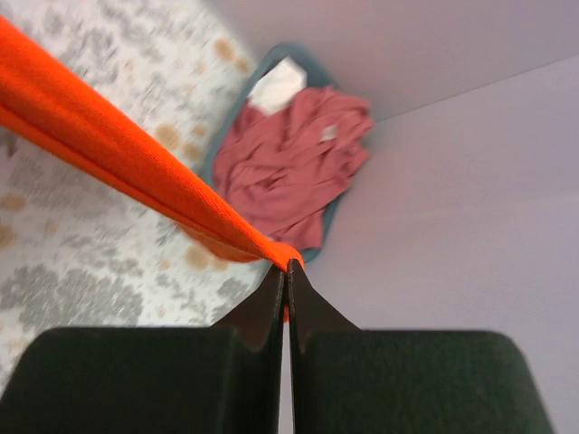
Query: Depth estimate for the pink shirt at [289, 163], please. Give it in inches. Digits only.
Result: 22.3
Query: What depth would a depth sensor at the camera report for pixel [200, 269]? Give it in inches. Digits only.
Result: 21.1
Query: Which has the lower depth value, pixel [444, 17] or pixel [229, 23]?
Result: pixel [444, 17]
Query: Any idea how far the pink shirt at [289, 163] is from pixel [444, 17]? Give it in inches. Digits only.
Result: 12.0
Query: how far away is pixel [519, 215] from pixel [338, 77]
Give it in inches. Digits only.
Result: 15.8
